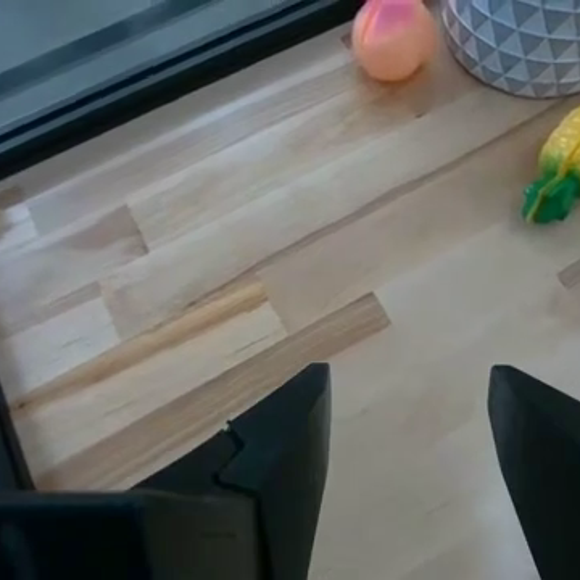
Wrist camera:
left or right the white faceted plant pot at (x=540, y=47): right
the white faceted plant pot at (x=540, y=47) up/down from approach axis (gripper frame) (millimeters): up by 87
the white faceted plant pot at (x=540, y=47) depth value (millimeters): 298
